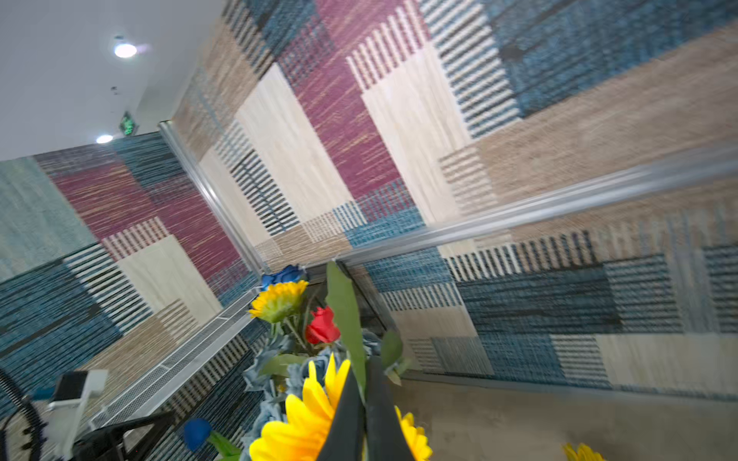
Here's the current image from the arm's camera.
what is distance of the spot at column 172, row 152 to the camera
31.9 inches
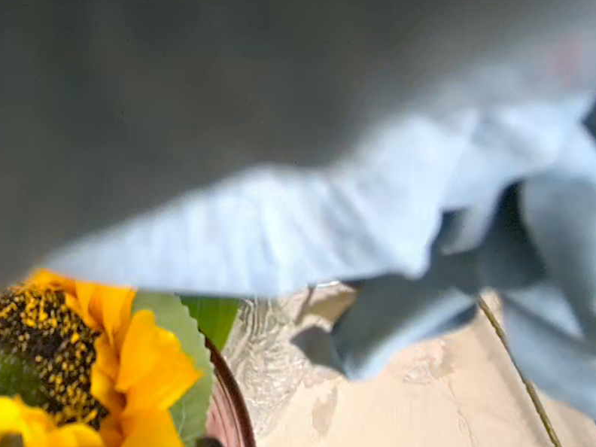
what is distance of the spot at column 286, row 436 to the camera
14.3 inches
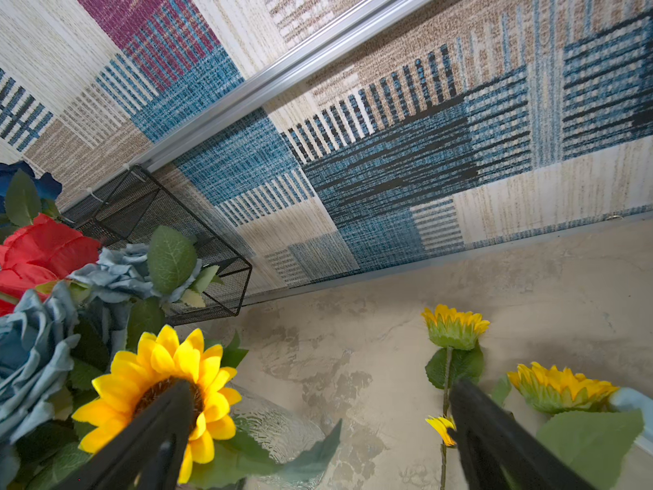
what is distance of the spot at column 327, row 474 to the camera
15.0 inches
